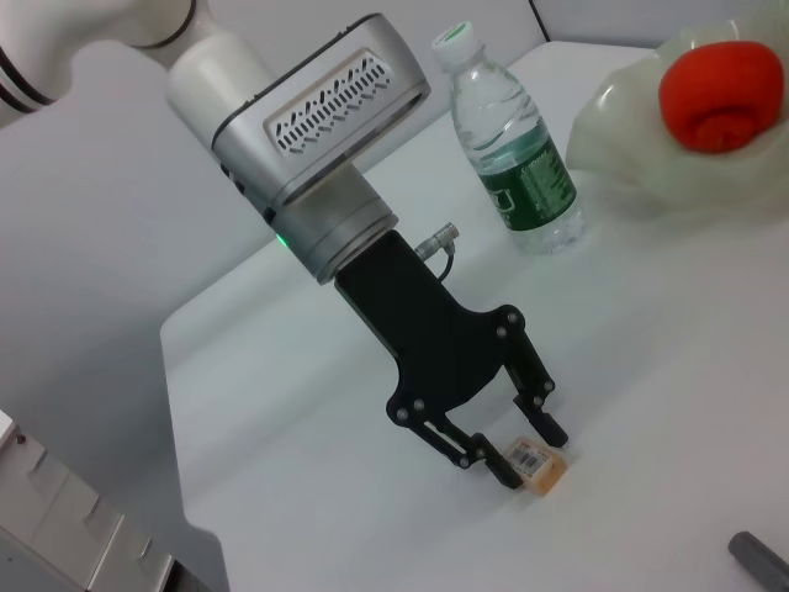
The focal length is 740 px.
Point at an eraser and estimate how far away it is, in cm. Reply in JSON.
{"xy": [543, 464], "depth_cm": 40.3}
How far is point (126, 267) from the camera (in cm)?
89.1
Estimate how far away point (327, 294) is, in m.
0.734
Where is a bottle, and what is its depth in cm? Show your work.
Location: (518, 148)
Opposite edges: (450, 29), (559, 247)
Apparent span = √((559 − 450)² + (247 − 29)²) = 244 px
Actual span ≈ 18.1 cm
Distance = focal length × actual span ÷ apparent span = 740 × 18.1 ÷ 244 = 54.9 cm
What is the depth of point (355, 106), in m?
0.330
